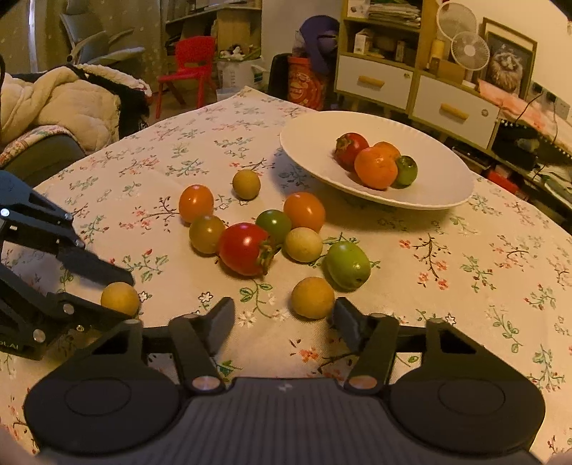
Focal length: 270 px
1. Do you know how wide the green fruit near x=348, y=265 is? Report lengths in millimeters. Digits only.
27
2. nearer the camera? the green fruit near x=348, y=265 or the white plate
green fruit
3. Work out which of the tan round fruit near x=120, y=299 and the red chair is closer to the camera.
tan round fruit
